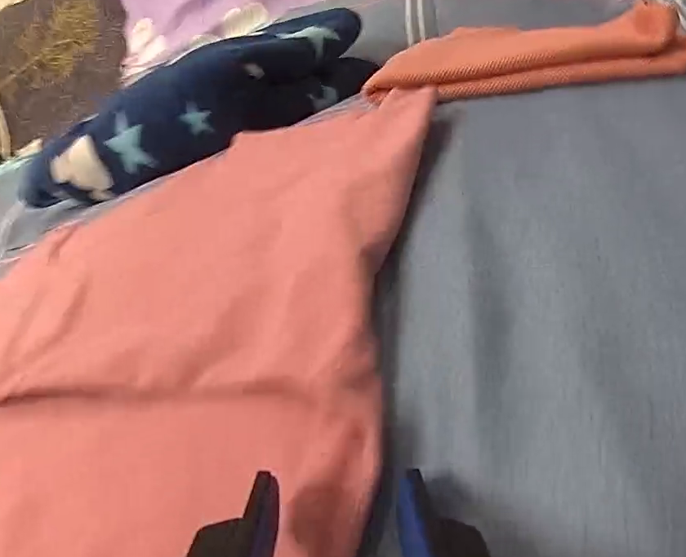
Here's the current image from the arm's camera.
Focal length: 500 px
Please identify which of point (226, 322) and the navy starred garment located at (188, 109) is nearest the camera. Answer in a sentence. When point (226, 322) and the navy starred garment located at (188, 109) are compared by distance to the camera, the closer is point (226, 322).
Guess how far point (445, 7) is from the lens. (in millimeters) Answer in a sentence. The range from the camera to point (445, 7) is 495mm.
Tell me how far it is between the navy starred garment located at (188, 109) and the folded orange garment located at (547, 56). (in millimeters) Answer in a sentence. As the crow flies, the navy starred garment located at (188, 109) to the folded orange garment located at (547, 56) is 240mm.
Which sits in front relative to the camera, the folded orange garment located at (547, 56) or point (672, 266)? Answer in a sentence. In the comparison between the folded orange garment located at (547, 56) and point (672, 266), the closer to the camera is point (672, 266).
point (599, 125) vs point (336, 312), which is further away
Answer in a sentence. Between point (336, 312) and point (599, 125), the one that lies farther from the camera is point (599, 125).
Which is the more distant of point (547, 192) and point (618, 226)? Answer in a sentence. Checking point (547, 192) against point (618, 226), the farther from the camera turns out to be point (547, 192).
